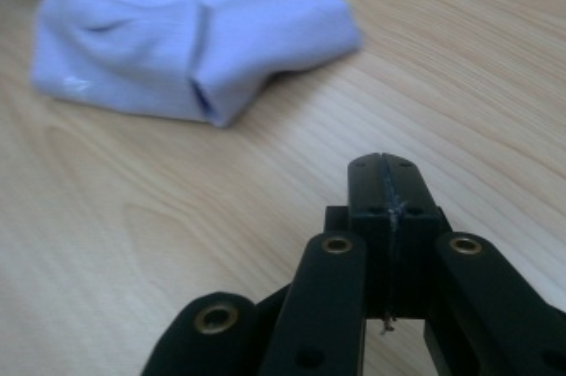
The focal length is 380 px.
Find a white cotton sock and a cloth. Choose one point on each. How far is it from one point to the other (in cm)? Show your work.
White cotton sock: pixel (277, 26), depth ≈ 16.3 cm
Cloth: pixel (166, 36), depth ≈ 14.9 cm
Difference in the image plane ≈ 4.3 cm
Depth difference = 16.3 − 14.9 = 1.4 cm
Straight-line distance = √(difference in the image plane² + depth difference²) = √(4.3² + 1.4²) = 4.5 cm
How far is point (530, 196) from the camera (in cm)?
15.4
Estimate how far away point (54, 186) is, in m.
0.157
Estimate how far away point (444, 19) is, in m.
0.198
